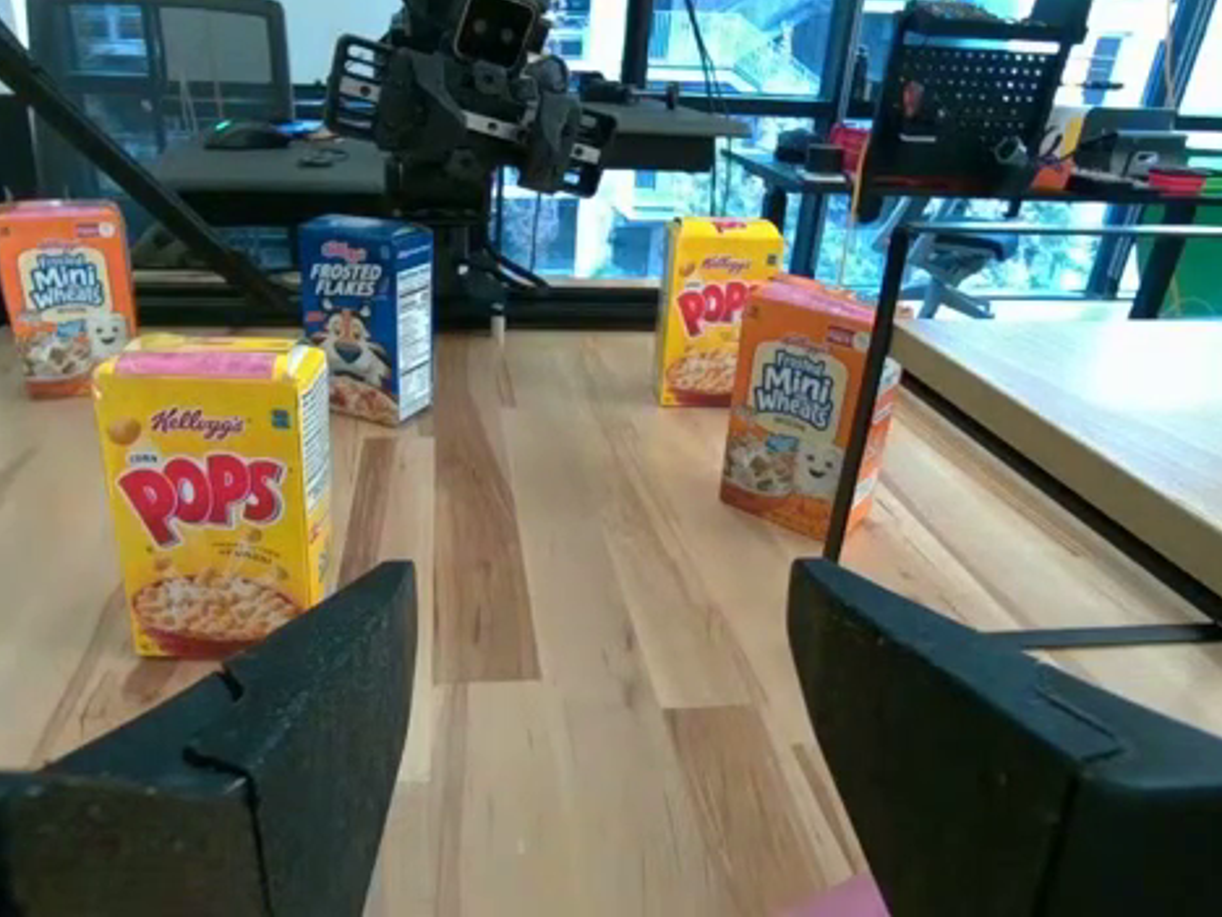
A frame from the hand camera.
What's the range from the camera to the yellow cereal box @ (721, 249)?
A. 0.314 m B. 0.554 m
B.
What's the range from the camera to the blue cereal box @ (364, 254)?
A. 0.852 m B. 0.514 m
B.
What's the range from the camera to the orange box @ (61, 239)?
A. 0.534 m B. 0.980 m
A.
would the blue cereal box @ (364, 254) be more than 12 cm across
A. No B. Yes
A.
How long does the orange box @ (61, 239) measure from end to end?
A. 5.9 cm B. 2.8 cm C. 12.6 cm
C.
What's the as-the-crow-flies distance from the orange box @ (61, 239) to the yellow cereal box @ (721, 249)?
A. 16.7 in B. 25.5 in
A.
